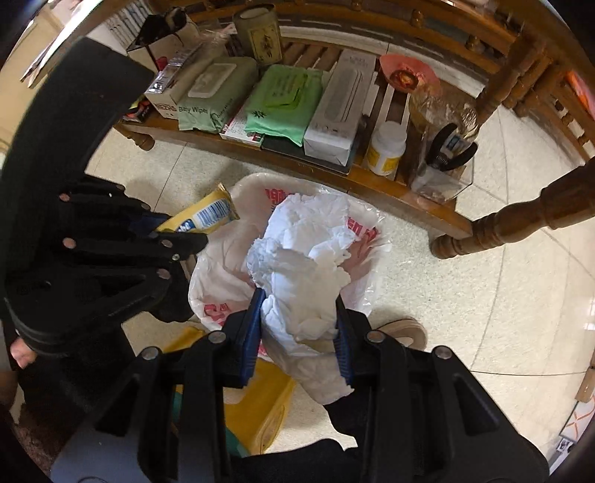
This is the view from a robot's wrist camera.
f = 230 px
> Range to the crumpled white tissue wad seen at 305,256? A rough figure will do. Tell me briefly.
103 millimeters, roughly.
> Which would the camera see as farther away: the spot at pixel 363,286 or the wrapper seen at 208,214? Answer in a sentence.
The spot at pixel 363,286, it's more distant.
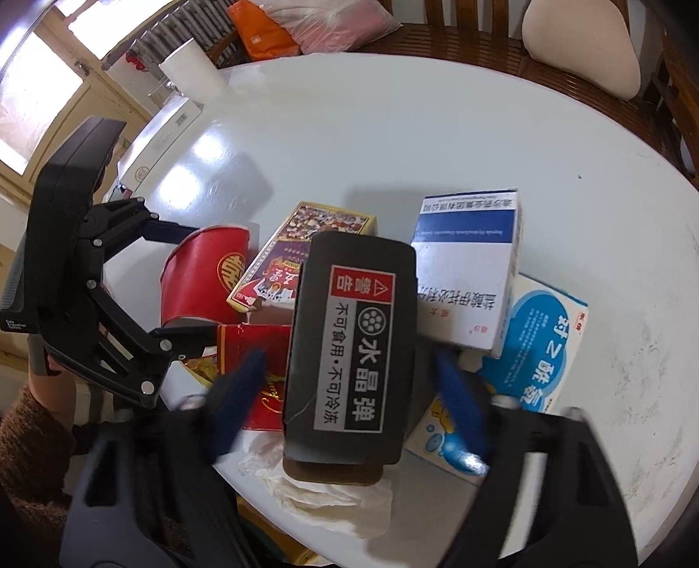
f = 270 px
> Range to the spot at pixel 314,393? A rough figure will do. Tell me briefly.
96 millimeters, roughly.
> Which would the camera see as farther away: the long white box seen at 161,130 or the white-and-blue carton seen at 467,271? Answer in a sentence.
The long white box, it's more distant.
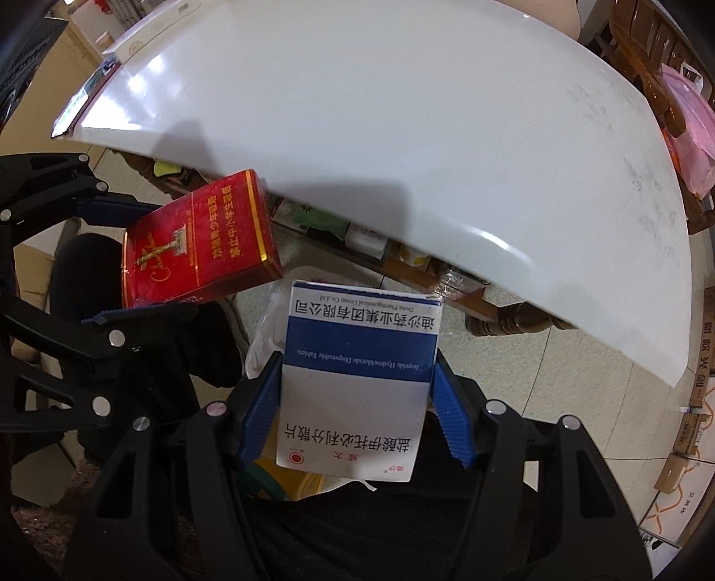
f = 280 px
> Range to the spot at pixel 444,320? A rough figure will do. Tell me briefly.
648 millimeters, roughly.
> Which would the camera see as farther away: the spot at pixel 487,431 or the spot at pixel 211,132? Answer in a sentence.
The spot at pixel 211,132, it's more distant.
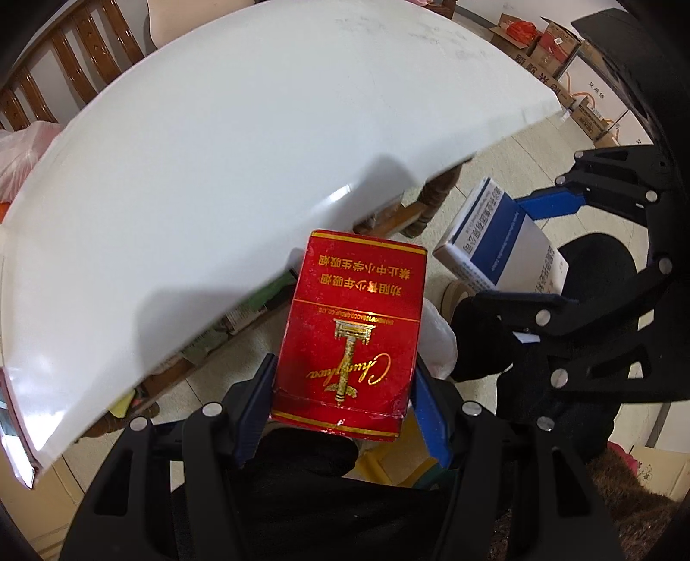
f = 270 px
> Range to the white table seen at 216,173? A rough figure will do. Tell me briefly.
153 millimeters, roughly.
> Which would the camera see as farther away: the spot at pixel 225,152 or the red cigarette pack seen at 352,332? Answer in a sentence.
The spot at pixel 225,152, it's more distant.
